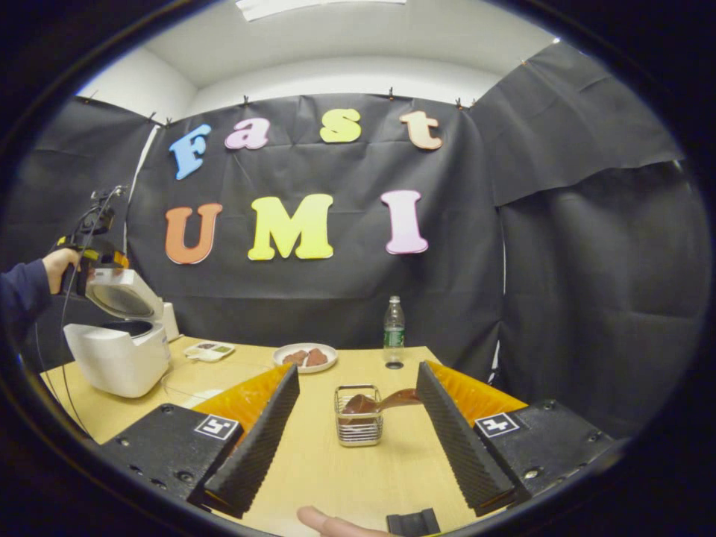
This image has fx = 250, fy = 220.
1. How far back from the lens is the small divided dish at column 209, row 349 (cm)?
Around 66.2 cm
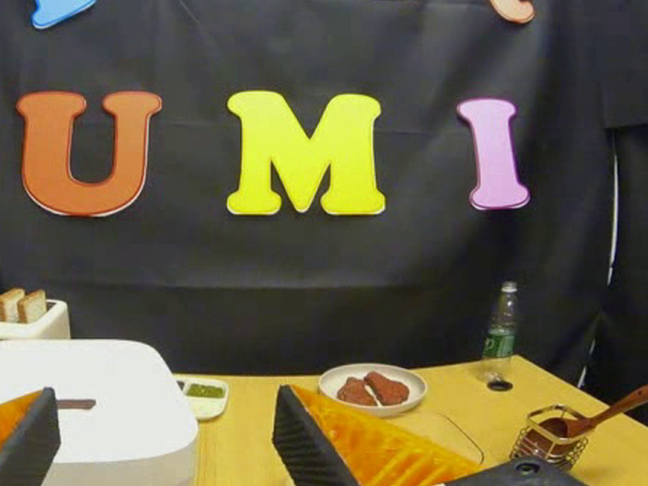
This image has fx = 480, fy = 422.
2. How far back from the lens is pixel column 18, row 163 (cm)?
Around 79.0 cm
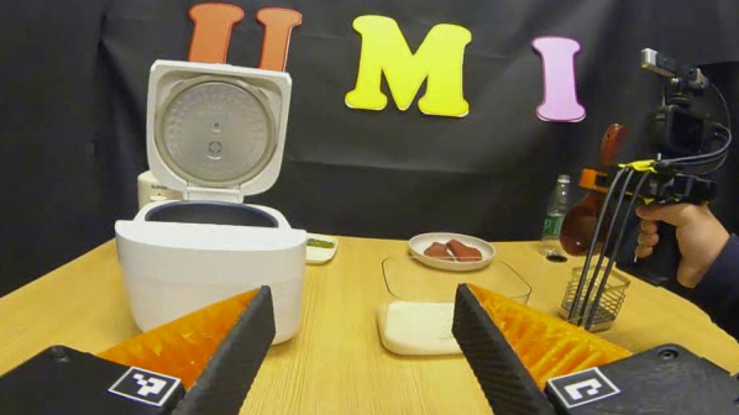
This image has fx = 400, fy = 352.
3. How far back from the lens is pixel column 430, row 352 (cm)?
Around 47.9 cm
